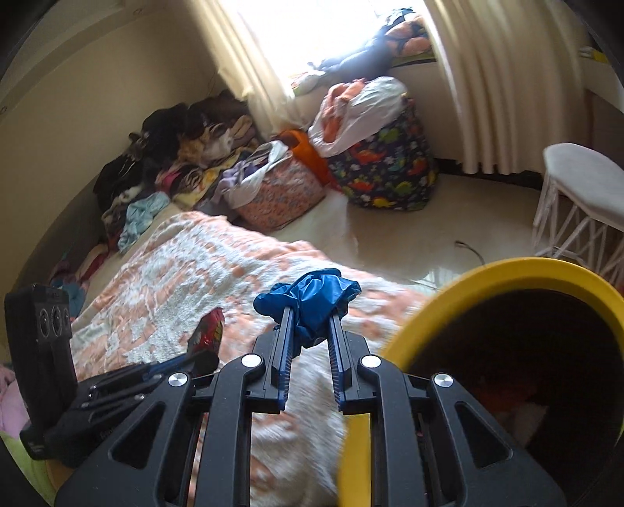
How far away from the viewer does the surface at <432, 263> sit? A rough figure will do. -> Around 82 cm.
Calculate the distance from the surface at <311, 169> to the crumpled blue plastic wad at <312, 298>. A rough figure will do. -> Around 146 cm.
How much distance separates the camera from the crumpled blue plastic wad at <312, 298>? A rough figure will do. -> Around 12 cm.
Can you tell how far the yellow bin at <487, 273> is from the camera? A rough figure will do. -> Around 16 cm.
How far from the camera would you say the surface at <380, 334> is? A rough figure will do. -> Around 20 cm.
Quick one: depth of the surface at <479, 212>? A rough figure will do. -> Around 86 cm.
